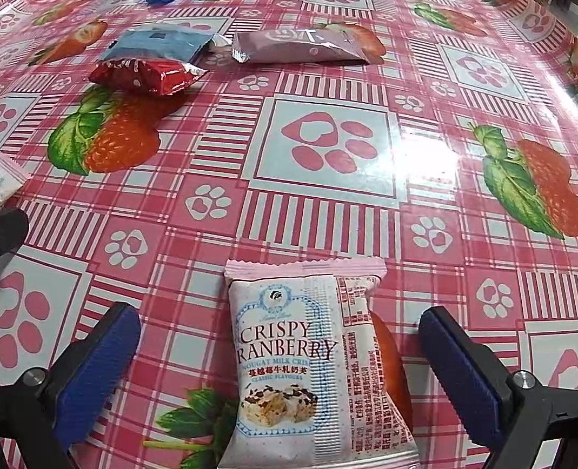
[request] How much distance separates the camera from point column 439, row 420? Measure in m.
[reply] Around 0.094m
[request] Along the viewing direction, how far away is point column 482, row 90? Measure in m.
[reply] Around 0.197m
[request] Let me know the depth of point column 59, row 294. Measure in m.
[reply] Around 0.110m
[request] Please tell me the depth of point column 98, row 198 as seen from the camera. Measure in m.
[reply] Around 0.136m
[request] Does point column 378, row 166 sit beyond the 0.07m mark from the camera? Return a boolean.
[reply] True
